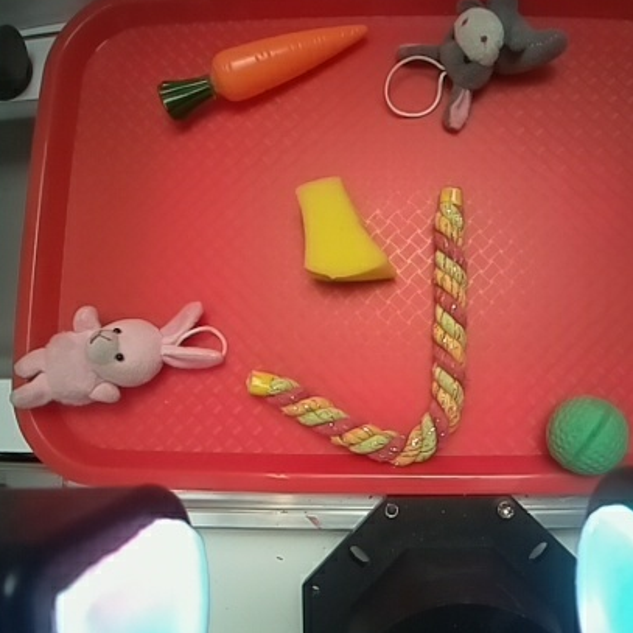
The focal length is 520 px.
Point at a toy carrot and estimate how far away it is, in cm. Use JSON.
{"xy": [268, 64], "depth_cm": 28.9}
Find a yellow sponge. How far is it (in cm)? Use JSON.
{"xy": [338, 232], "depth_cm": 26.7}
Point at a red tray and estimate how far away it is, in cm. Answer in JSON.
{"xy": [587, 139], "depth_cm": 29.7}
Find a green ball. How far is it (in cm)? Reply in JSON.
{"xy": [588, 433], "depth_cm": 25.6}
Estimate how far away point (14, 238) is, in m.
0.311
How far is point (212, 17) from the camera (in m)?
0.311
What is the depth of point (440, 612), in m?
0.193
